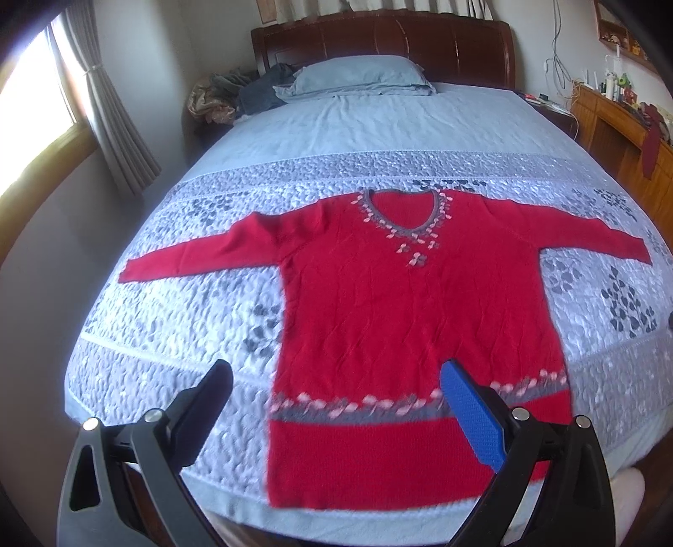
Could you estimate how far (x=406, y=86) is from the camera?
100.9cm

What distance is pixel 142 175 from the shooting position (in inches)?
35.85

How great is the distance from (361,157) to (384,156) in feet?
0.216

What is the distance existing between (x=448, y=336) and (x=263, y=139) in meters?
0.948

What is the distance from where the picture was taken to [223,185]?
0.683 m

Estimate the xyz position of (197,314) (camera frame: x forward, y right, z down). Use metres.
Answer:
(0.389, -0.232, 0.047)

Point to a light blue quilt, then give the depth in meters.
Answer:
(177, 320), 0.386 meters

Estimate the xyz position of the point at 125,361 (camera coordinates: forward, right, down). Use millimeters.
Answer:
(337, -382, 136)

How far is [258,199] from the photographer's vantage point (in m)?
0.599

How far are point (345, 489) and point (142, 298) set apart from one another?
51.0 cm

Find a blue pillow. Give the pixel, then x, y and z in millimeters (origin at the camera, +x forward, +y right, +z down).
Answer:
(358,76), at (1028, 118, -1111)

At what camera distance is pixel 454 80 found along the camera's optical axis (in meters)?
1.158

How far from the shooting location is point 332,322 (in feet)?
1.163

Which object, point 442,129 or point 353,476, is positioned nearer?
point 353,476

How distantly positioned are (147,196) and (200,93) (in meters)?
0.864

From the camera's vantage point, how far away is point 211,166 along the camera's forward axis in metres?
0.808

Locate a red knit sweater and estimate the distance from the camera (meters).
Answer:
(404, 320), 0.340 meters

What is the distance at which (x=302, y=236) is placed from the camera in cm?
48.4

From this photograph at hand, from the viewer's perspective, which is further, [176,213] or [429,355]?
[176,213]

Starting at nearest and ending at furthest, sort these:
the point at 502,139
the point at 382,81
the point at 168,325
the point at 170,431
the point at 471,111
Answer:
the point at 170,431 → the point at 168,325 → the point at 502,139 → the point at 471,111 → the point at 382,81
